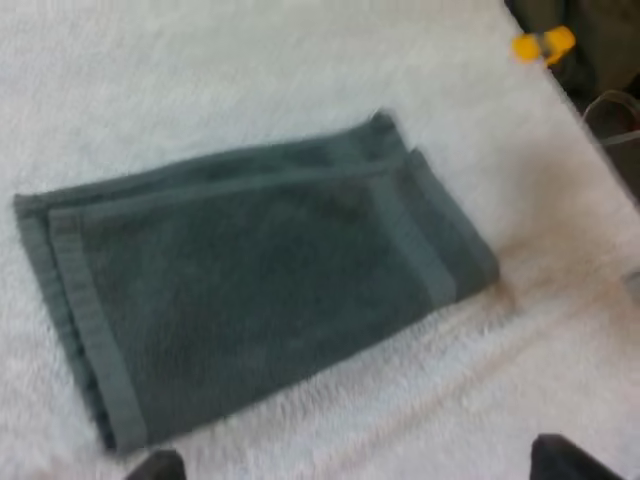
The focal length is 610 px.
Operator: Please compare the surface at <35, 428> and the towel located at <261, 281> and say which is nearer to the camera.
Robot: The surface at <35, 428>
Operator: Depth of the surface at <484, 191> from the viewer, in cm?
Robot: Approximately 47.8 centimeters
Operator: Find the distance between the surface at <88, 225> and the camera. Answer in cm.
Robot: Approximately 32.4 centimeters
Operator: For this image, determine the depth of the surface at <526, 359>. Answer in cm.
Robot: Approximately 43.2 centimeters
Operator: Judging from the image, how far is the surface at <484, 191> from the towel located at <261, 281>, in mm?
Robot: Approximately 212 millimeters
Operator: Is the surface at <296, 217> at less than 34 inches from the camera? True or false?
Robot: True
